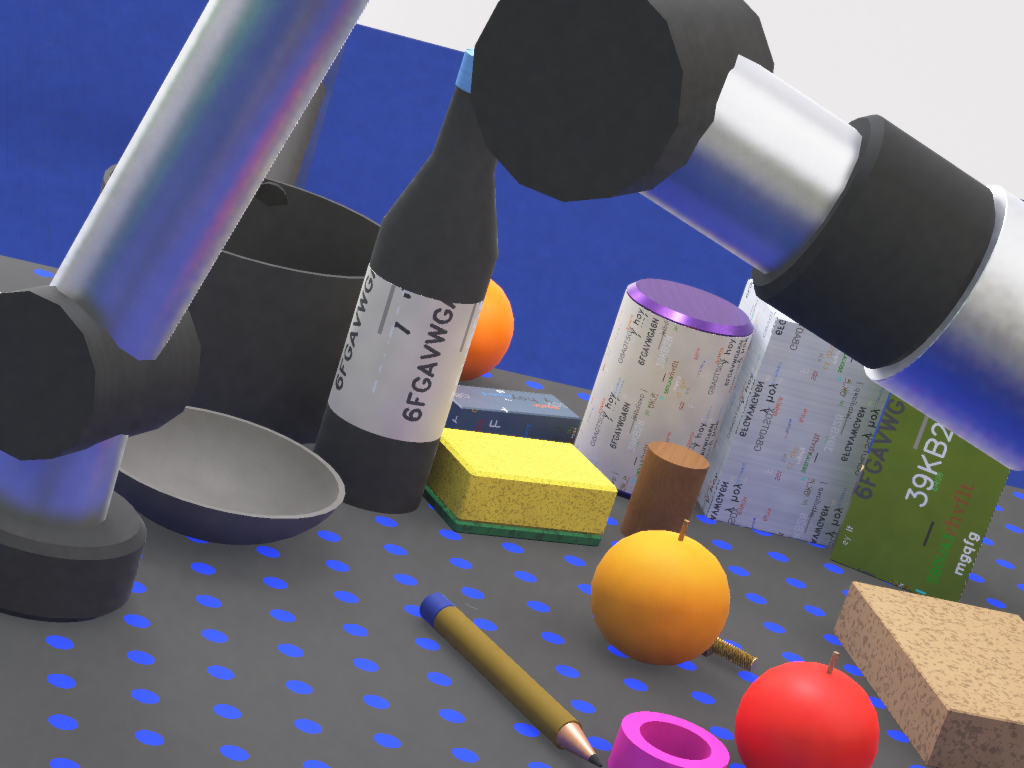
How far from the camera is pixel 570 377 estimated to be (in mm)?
3737

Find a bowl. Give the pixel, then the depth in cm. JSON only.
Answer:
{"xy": [226, 479], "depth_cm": 121.7}

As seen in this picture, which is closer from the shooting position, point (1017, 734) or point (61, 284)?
point (61, 284)

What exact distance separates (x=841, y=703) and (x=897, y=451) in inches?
12.93

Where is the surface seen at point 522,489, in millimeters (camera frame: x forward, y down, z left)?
(1266, 53, -5)

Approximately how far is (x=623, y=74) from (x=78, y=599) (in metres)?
0.407

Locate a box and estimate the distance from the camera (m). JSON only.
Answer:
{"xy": [512, 414], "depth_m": 1.404}

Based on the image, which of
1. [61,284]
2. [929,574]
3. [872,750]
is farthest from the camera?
[929,574]

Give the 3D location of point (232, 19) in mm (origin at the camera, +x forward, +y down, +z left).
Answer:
(948, -138, 106)

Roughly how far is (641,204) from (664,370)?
11.897 ft

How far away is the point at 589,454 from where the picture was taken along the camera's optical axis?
1.390 meters

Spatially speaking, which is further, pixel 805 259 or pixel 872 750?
pixel 872 750

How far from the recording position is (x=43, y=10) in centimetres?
497.6

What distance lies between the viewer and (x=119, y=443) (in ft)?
3.399

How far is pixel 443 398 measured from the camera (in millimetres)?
1247

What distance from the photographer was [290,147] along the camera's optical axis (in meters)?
1.463

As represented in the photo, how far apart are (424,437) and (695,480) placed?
0.511 ft

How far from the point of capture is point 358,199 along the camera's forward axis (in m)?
4.338

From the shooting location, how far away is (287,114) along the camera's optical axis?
96.8cm
